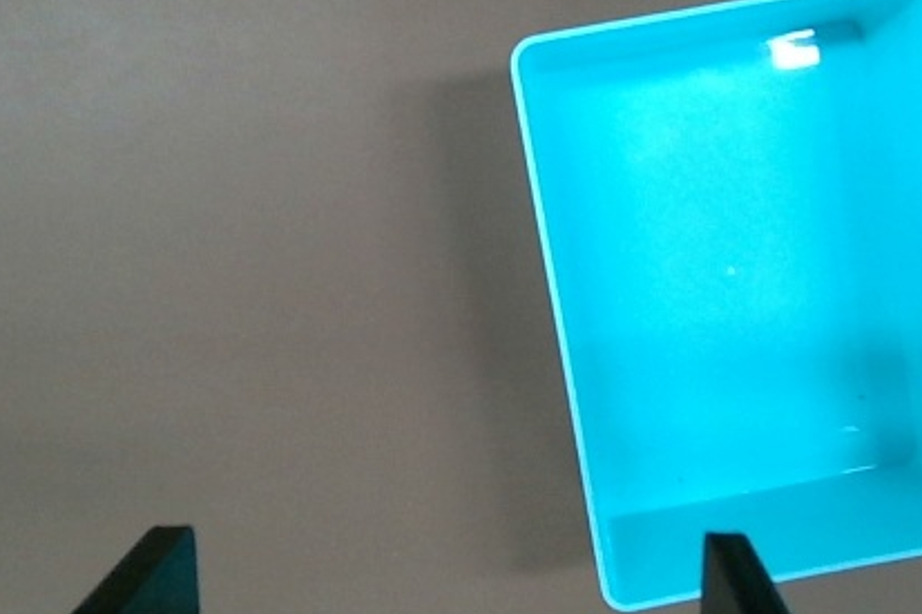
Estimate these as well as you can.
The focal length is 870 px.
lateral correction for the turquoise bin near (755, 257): Right.
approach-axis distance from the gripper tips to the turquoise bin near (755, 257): 15.7in.
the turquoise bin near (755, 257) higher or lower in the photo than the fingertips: Higher.
